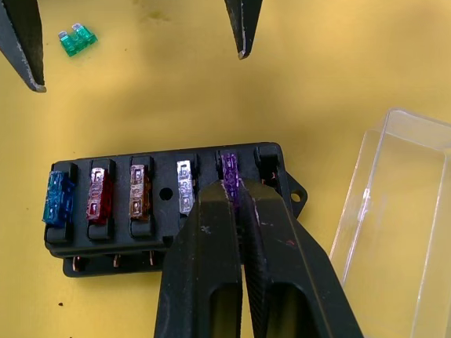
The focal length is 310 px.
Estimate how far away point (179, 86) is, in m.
0.153
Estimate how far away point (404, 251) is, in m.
0.122
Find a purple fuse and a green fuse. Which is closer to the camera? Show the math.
Purple fuse: at (228, 166), depth: about 10.7 cm
Green fuse: at (78, 39), depth: about 16.3 cm
Compare the depths: 10.7 < 16.3
Closer to the camera: purple fuse
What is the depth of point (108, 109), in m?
0.150
